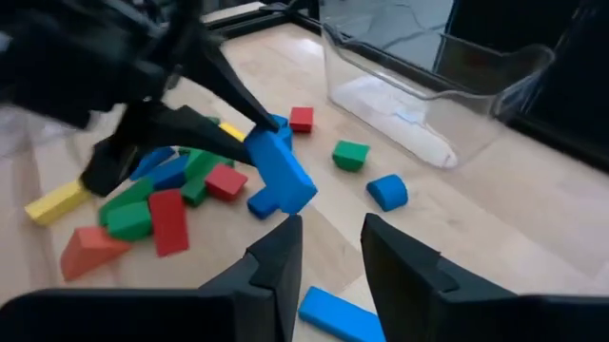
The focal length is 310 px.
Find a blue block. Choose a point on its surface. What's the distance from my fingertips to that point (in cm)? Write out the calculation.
Where the fingertips would meet: at (337, 225), depth ≈ 10.9 cm
Blue block: at (387, 190), depth ≈ 32.4 cm
Ahead = object depth - fingertip depth = 32.4 - 10.9 = 21.5 cm
Right of the fingertips ≈ 7.3 cm
Down from the fingertips ≈ 0.0 cm
Straight-line distance = √(ahead² + right² + down²) = √(21.5² + 7.3² + 0.0²) = 22.7 cm
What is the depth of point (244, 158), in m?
0.22
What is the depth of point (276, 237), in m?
0.08
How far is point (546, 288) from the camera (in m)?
0.27
